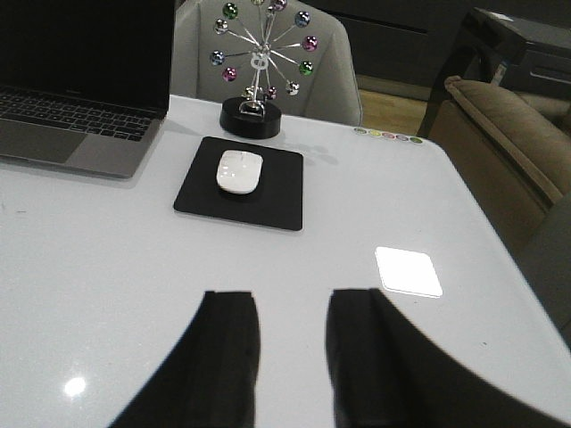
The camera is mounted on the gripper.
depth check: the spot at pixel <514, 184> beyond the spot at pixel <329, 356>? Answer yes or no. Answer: Yes
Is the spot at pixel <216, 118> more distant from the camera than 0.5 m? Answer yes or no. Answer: Yes
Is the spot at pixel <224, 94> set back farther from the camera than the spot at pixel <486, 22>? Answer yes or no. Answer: No
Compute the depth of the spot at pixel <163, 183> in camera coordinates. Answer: 0.585 m
